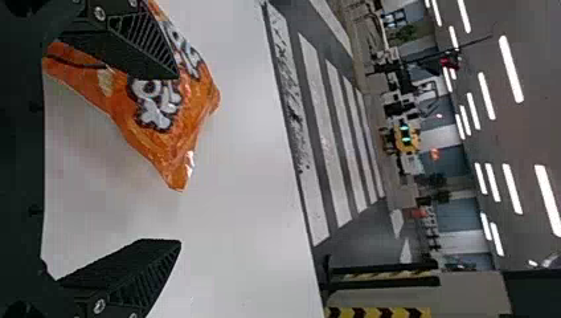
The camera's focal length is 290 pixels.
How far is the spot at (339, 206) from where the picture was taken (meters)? 3.21 m
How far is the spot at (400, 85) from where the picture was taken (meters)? 8.99 m
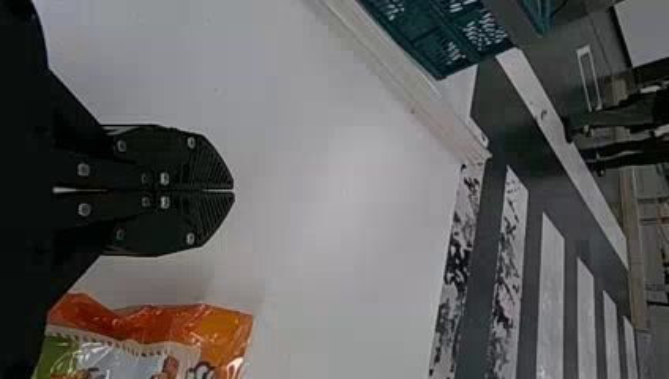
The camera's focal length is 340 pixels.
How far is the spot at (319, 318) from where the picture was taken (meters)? 0.33 m
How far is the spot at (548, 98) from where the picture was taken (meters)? 3.57 m
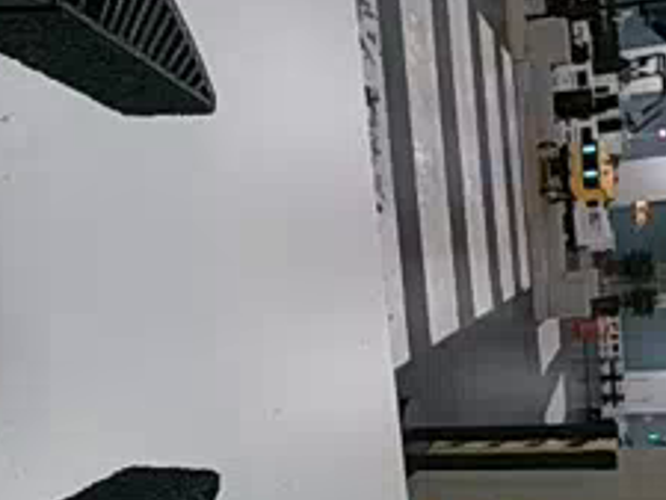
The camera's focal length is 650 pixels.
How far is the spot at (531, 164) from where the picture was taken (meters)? 6.48 m
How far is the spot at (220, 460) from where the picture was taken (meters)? 0.38 m
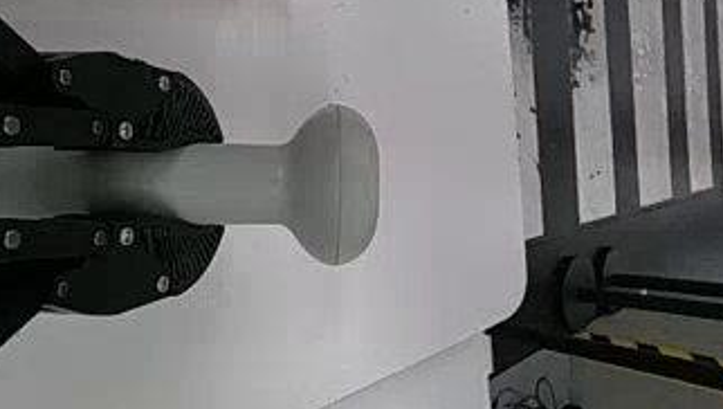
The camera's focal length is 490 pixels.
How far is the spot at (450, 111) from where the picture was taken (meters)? 0.41 m
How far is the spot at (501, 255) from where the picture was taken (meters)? 0.46 m
